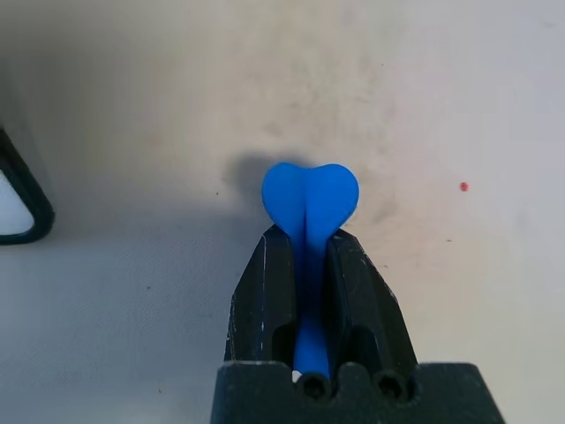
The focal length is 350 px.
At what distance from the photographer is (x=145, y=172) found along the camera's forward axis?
127mm

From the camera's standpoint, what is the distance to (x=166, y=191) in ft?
0.417

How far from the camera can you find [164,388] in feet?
0.428

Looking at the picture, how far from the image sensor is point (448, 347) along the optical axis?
0.433 feet

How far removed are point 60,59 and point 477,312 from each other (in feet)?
0.588

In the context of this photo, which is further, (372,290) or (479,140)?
(479,140)

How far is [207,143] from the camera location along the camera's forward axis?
12.7cm

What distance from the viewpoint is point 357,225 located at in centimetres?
13.0

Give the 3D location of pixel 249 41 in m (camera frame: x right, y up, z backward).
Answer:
(-0.010, 0.061, -0.124)

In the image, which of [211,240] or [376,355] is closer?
[376,355]

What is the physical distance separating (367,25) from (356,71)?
0.017 m

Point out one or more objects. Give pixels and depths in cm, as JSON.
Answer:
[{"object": "blue eraser", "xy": [311, 198], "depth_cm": 10.7}]

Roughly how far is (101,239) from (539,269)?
165mm

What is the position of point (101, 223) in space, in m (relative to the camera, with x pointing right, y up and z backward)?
(-0.065, -0.004, -0.127)

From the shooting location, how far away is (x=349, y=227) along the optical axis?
131 millimetres

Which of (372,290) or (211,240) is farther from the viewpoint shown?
(211,240)

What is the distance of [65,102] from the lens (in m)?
0.124

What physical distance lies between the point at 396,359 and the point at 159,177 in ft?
0.321
